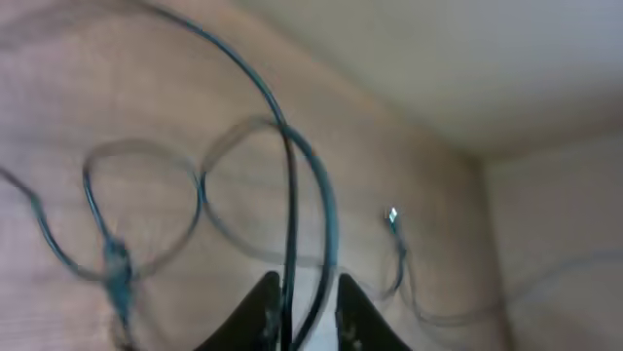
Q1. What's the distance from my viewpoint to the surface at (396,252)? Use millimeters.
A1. 529

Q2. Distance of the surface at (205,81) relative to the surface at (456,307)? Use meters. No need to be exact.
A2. 0.62

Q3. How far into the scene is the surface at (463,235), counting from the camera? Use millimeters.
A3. 744

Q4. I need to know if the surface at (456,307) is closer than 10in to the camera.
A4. No.

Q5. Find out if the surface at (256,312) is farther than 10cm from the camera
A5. No.

